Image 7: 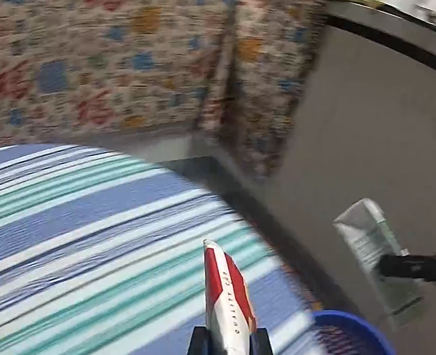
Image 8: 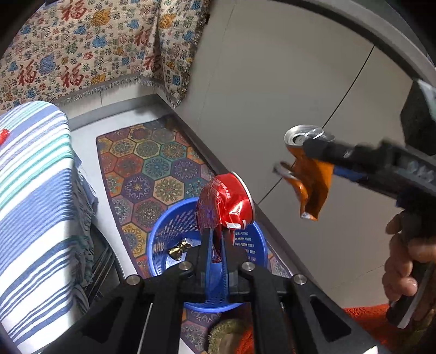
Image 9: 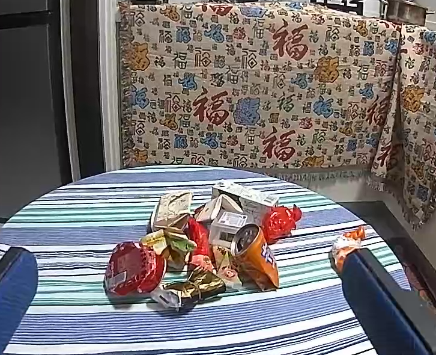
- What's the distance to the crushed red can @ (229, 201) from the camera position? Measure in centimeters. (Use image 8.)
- 12.5 cm
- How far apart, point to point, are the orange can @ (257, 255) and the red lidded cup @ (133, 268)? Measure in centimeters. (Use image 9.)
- 15.4 cm
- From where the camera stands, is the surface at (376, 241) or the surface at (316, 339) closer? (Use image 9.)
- the surface at (316, 339)
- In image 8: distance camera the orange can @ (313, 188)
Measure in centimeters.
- 14.5 cm
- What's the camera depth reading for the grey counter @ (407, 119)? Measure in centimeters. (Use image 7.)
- 53.3 cm
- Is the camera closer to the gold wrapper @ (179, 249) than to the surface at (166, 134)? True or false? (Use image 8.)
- true
